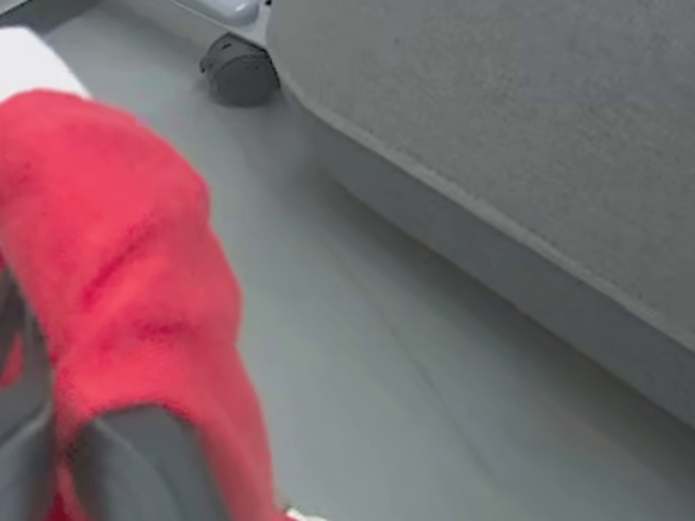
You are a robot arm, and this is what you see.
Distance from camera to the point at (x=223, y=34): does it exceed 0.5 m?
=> yes
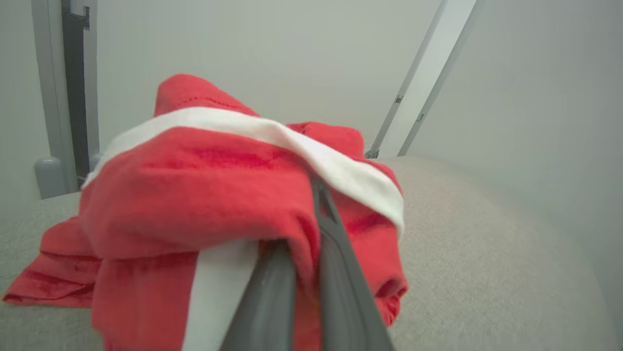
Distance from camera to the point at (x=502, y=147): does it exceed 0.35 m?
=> yes
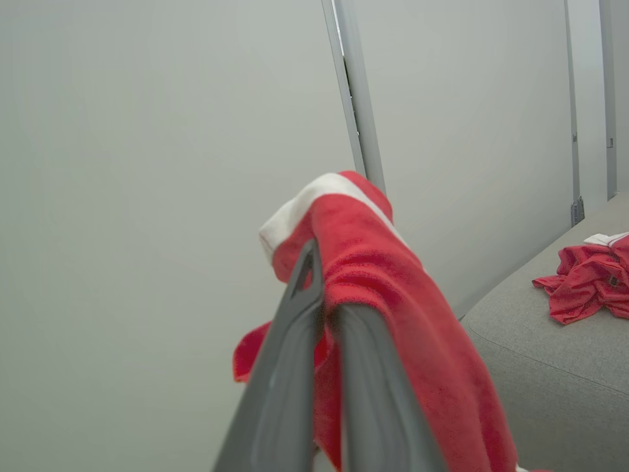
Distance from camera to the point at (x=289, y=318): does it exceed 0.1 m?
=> no
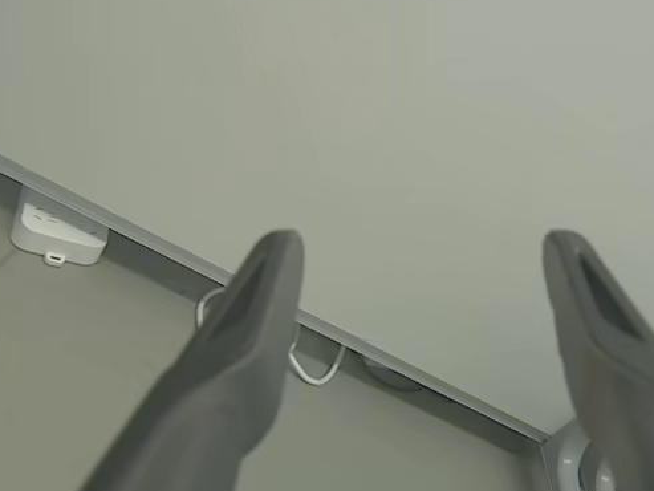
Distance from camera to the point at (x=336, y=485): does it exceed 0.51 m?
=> yes
